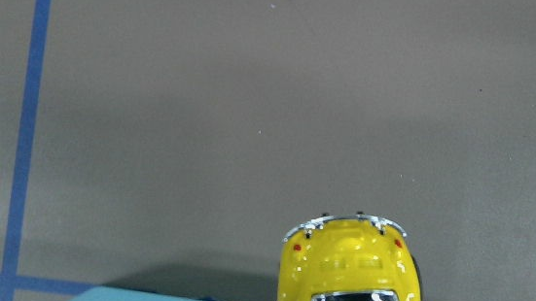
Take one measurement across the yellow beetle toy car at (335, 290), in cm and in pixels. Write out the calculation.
Physical span ≈ 4.1 cm
Endpoints: (278, 290), (419, 290)
Span in the image = 419 - 278 = 141 px
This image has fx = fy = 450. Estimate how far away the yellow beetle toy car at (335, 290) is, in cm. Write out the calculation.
Depth = focal length × physical span / span in the image = 450 × 4.1 / 141 = 13.1 cm
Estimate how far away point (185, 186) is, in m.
0.32
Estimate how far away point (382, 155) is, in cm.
33.1
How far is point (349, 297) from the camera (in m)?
0.12
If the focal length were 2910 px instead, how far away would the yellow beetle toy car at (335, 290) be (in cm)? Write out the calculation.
Depth = focal length × physical span / span in the image = 2910 × 4.1 / 141 = 84.6 cm
